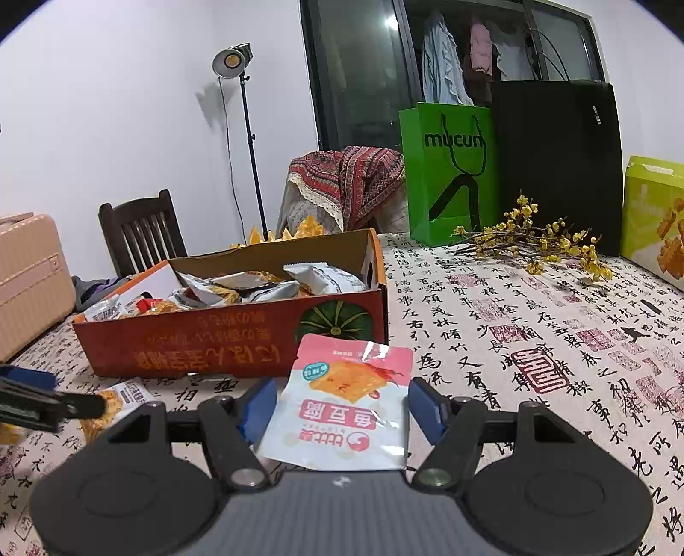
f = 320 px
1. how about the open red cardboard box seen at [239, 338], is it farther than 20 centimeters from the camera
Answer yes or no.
Yes.
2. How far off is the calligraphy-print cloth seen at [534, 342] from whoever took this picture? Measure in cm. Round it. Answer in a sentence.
The calligraphy-print cloth seen at [534, 342] has a depth from the camera of 25 centimeters.
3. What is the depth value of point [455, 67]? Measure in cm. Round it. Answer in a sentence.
The estimated depth of point [455, 67] from the camera is 193 centimeters.
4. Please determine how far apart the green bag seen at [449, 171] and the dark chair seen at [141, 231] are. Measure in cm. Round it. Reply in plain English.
Straight-line distance, the green bag seen at [449, 171] to the dark chair seen at [141, 231]: 103 centimeters.
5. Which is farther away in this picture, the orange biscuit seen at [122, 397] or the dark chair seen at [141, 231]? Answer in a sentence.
Measured from the camera, the farther of the orange biscuit seen at [122, 397] and the dark chair seen at [141, 231] is the dark chair.
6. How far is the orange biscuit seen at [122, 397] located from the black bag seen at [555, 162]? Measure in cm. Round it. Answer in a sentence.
Taking depth into account, the orange biscuit seen at [122, 397] and the black bag seen at [555, 162] are 71 centimeters apart.
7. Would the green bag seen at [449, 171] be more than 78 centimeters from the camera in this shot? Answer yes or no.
No.
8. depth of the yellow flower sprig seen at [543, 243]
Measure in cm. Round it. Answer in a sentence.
Seen from the camera, the yellow flower sprig seen at [543, 243] lies at a depth of 41 centimeters.
